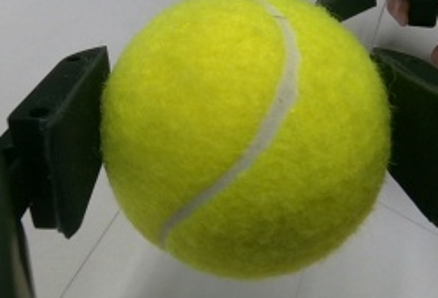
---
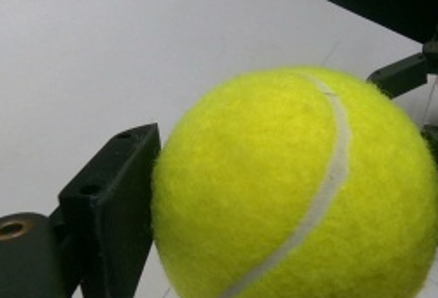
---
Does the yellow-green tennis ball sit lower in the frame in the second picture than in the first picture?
Yes
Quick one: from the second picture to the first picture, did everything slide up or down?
Up
